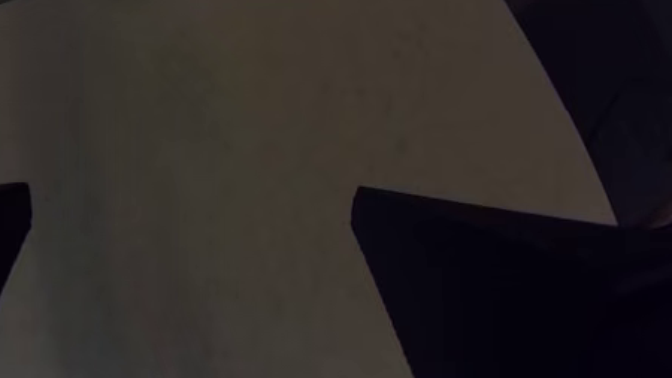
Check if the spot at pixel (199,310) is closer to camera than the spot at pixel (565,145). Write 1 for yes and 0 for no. 1
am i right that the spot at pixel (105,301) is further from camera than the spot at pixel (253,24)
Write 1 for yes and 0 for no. 0
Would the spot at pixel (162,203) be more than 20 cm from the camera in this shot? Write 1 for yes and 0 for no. 1
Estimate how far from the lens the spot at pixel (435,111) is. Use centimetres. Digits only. 37.6
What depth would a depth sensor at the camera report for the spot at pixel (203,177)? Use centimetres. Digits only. 34.9
